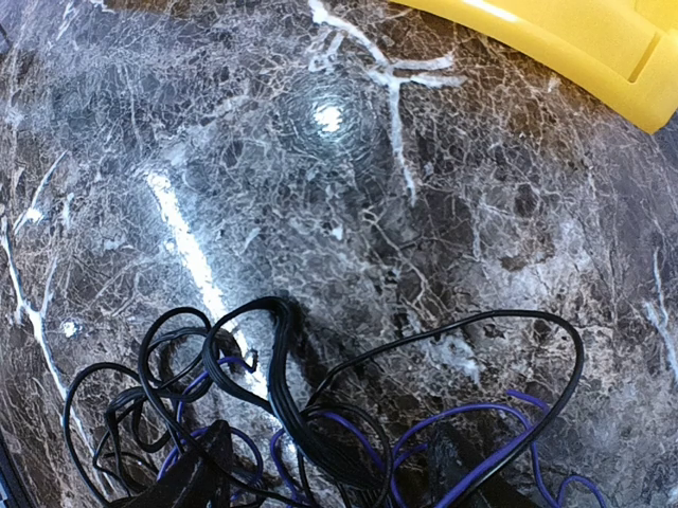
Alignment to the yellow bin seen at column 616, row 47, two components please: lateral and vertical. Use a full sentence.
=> The sideways and vertical offset from the gripper's axis to the yellow bin is 7.5 cm right and 10.9 cm up.
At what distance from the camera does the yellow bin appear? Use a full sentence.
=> The distance between the lens and the yellow bin is 6.4 cm.
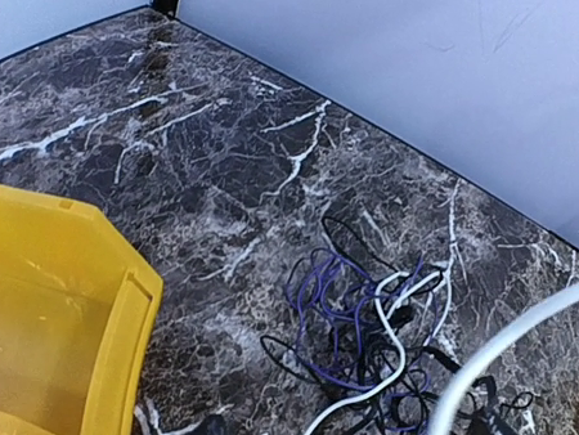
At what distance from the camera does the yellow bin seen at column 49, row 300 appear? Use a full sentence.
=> The distance between the lens and the yellow bin is 22.4 cm.
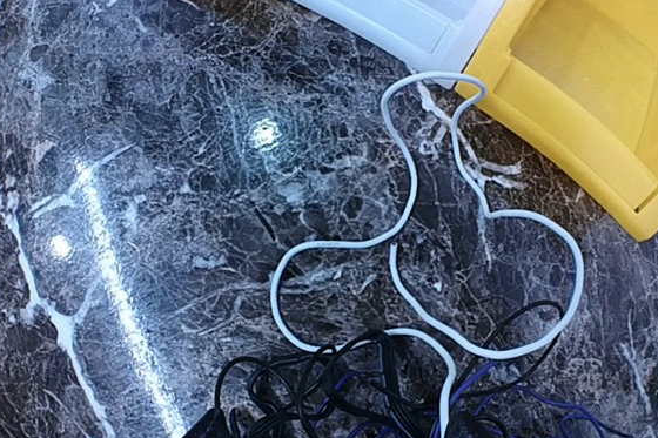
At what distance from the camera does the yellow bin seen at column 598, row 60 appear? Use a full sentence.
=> The distance between the lens and the yellow bin seen at column 598, row 60 is 21.0 cm.
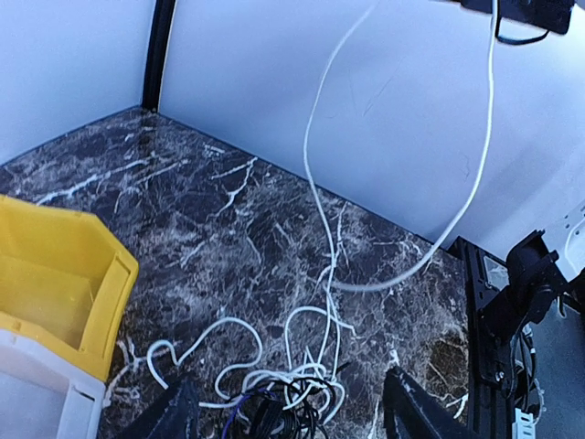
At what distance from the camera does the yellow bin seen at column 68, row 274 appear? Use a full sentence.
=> The distance between the lens and the yellow bin seen at column 68, row 274 is 26.0 cm.
